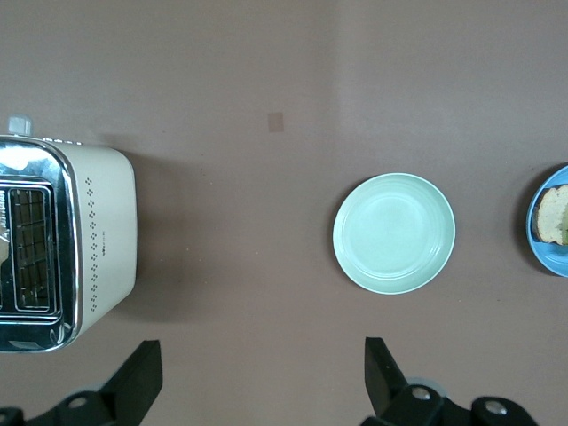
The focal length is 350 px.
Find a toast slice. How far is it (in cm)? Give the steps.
Pixel: (551, 209)
Edge pixels: (550, 188), (550, 242)
Size in the image = 242 - 188 = 54 px
True size: about 8.9 cm
Distance = focal length * true size / size in the image = 350 * 8.9 / 54 = 57.7 cm
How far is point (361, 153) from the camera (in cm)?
55.4
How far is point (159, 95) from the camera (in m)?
0.532
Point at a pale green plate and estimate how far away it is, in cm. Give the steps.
Pixel: (395, 224)
Edge pixels: (333, 233), (454, 233)
Size in the image = 454 - 333 = 121 px
True size: about 19.8 cm
Distance = focal length * true size / size in the image = 350 * 19.8 / 121 = 57.3 cm
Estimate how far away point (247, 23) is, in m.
0.521
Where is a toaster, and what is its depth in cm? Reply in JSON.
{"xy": [67, 194], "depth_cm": 37.2}
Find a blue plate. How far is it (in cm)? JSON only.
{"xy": [553, 255], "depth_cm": 57.7}
